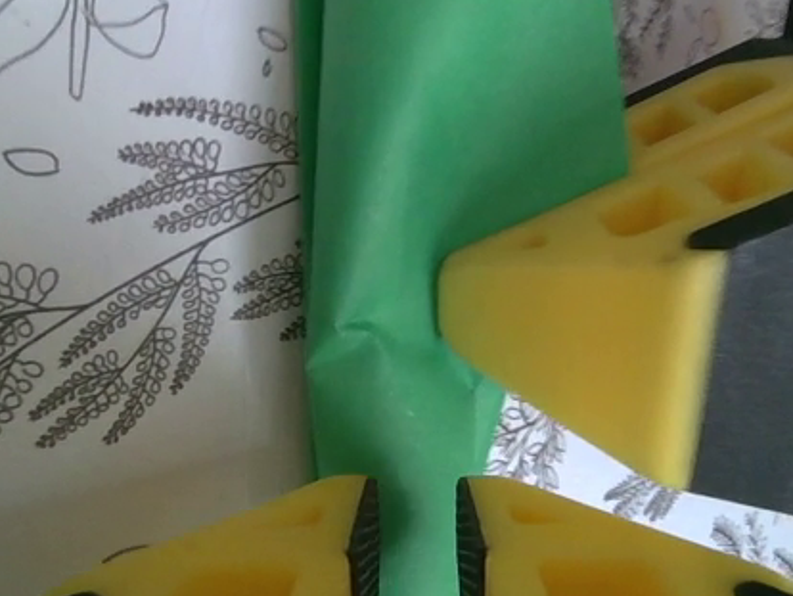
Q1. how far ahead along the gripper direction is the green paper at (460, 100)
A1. 2.7 centimetres.

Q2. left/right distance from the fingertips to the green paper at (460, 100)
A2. 0.5 centimetres right to line up with the green paper at (460, 100).

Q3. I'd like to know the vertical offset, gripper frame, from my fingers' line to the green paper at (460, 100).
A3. Go 4.5 centimetres up.

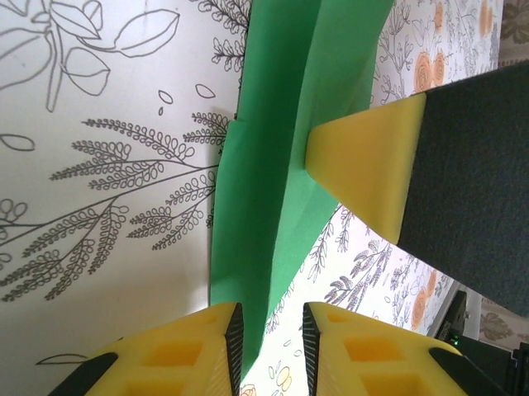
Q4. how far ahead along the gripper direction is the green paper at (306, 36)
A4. 5.1 centimetres.

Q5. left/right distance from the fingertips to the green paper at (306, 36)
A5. 1.1 centimetres right to line up with the green paper at (306, 36).

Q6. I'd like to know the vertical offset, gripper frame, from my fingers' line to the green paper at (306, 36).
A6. Go 7.4 centimetres up.

